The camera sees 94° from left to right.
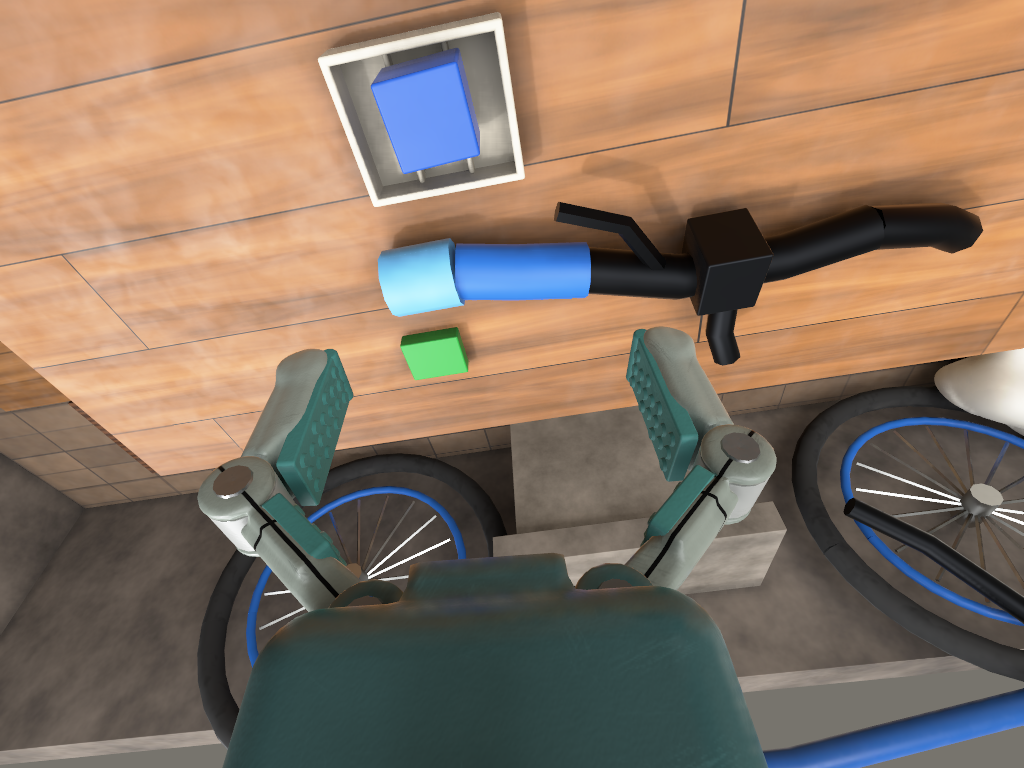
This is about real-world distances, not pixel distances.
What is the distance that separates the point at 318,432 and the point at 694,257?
1.240 feet

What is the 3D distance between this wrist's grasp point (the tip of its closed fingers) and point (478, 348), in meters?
0.40

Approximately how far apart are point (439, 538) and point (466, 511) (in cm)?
13.1

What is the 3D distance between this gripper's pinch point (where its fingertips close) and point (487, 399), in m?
0.45

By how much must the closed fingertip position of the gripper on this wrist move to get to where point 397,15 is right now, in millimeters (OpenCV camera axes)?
(-69, -235, 194)

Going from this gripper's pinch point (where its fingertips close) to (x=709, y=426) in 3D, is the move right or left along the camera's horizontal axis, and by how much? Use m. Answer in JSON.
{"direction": "right", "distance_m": 0.044}

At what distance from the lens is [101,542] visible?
189.5cm

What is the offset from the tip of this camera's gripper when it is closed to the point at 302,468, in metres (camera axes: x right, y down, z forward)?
(-0.035, 0.022, -0.027)

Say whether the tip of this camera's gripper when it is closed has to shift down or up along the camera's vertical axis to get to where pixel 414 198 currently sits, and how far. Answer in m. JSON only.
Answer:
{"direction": "up", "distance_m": 0.137}

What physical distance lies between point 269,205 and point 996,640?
1.81m

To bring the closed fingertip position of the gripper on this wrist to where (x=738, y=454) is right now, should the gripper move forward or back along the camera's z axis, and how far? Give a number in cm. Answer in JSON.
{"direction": "back", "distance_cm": 3.4}

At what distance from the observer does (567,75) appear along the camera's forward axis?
0.34m

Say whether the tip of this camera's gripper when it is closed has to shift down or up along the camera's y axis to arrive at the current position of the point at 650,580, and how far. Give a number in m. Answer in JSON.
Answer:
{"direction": "down", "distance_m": 0.037}

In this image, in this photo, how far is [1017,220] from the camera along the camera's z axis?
1.442 feet

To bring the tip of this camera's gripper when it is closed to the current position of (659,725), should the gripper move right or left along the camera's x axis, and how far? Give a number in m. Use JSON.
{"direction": "right", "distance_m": 0.021}

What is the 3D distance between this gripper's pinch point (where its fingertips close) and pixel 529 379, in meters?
0.43

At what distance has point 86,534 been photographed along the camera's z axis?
6.354 feet

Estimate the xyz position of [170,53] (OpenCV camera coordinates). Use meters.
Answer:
(-0.229, -0.222, 0.322)

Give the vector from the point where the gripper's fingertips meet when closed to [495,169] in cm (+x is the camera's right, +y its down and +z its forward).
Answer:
(-0.7, -16.1, 25.3)

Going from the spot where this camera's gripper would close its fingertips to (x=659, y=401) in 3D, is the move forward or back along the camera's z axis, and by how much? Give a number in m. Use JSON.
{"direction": "back", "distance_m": 0.019}
